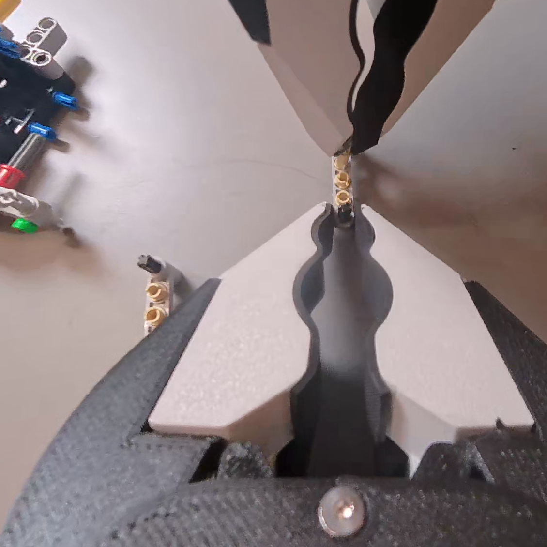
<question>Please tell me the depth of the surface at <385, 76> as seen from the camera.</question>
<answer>The depth of the surface at <385, 76> is 105 mm.</answer>
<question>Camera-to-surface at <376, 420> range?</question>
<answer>The depth at the surface at <376, 420> is 75 mm.</answer>
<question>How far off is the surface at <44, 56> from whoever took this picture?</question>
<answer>The depth at the surface at <44, 56> is 168 mm.</answer>
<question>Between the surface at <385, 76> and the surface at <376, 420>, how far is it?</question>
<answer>The Euclidean distance from the surface at <376, 420> to the surface at <385, 76> measures 91 mm.</answer>
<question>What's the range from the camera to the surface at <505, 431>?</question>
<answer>The surface at <505, 431> appears at a camera distance of 60 mm.</answer>
